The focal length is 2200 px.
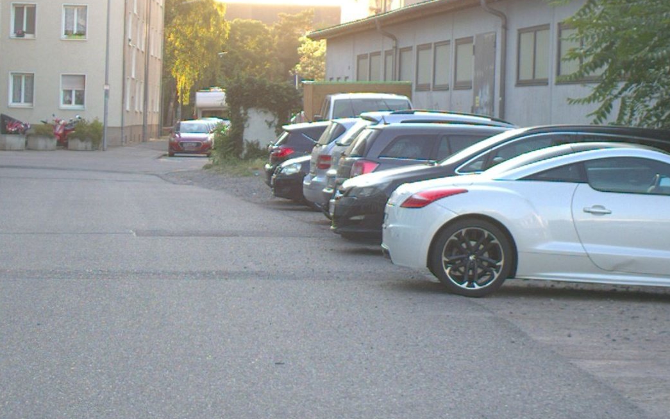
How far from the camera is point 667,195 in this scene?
1875cm

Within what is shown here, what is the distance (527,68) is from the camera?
40.4 metres

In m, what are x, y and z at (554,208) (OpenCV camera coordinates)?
(1.85, -0.01, 18.70)

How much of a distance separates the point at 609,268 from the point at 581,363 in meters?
5.23

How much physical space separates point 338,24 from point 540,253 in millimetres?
45347

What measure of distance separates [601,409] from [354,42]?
51967 mm

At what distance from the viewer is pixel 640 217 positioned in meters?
18.7

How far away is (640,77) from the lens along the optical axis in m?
27.7

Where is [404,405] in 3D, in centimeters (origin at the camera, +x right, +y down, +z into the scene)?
(36, 101, 1142)

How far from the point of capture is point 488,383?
1242cm

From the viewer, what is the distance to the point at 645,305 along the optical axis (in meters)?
18.2

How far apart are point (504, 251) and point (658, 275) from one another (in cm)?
131

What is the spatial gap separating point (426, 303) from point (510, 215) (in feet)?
5.80

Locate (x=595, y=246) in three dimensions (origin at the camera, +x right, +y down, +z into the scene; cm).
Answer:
(220, 31, 1869)

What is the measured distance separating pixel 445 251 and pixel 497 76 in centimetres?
2458

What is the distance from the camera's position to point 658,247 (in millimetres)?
18712

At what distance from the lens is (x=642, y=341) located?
15.0 m

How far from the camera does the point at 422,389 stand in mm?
12135
